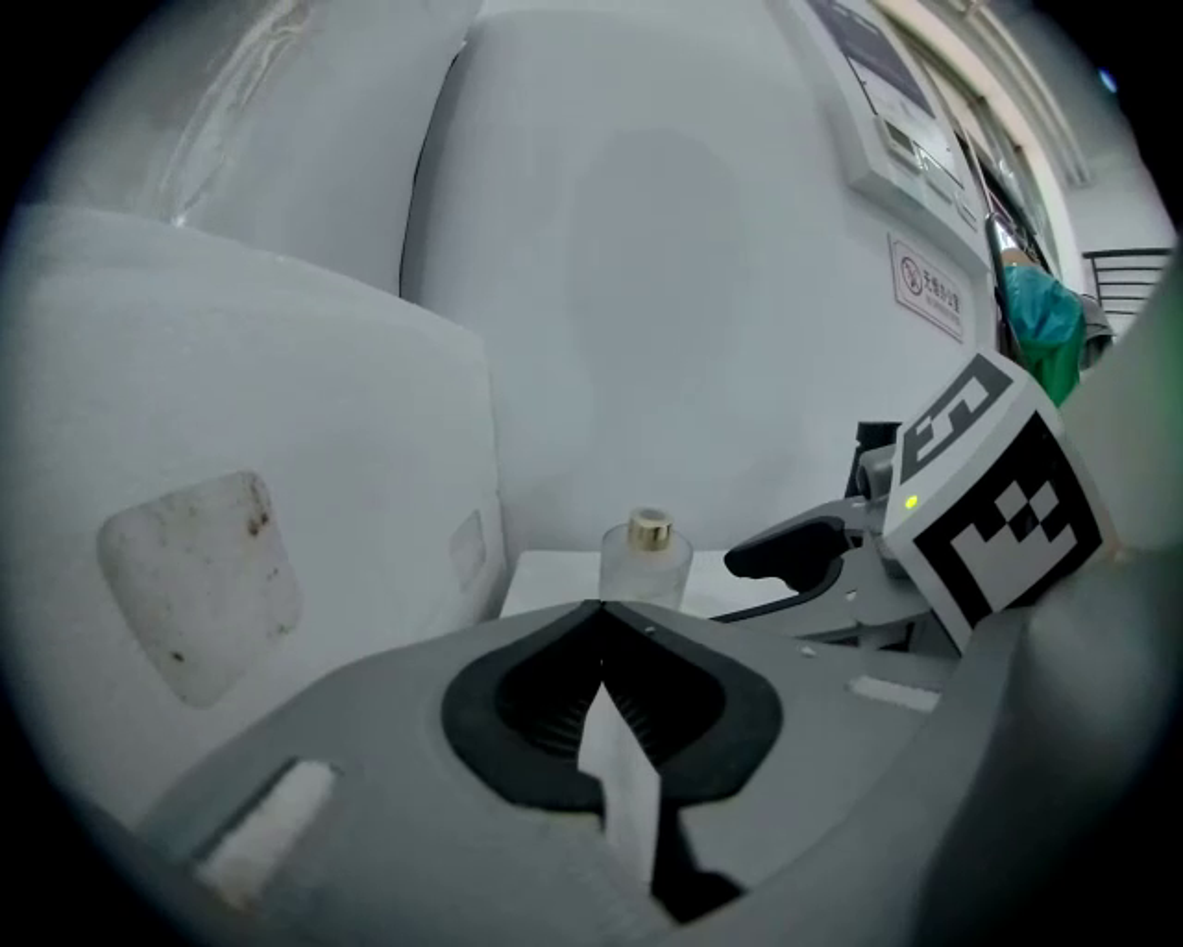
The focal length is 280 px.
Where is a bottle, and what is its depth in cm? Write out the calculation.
Pixel: (646, 561)
Edge pixels: (602, 551), (690, 562)
Size in the image = sqrt((690 - 602)^2 + (562 - 551)^2) = 89 px
True size ≈ 6.2 cm
Depth = focal length * true size / size in the image = 280 * 6.2 / 89 = 19.5 cm
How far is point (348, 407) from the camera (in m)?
0.09
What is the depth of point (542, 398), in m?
0.27
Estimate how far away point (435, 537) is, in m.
0.16
